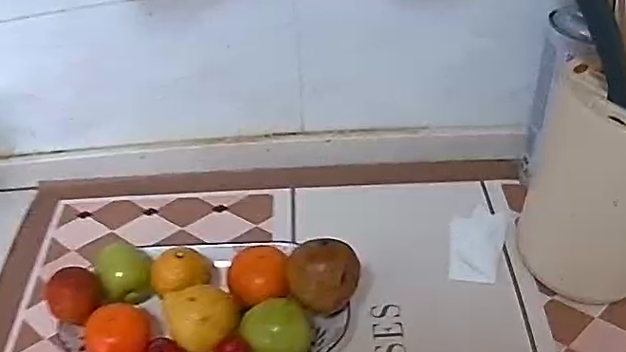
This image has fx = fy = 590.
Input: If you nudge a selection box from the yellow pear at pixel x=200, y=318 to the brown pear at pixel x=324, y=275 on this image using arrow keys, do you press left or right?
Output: right
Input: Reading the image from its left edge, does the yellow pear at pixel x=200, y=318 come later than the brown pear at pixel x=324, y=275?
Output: no
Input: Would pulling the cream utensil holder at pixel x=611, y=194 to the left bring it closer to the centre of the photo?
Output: yes
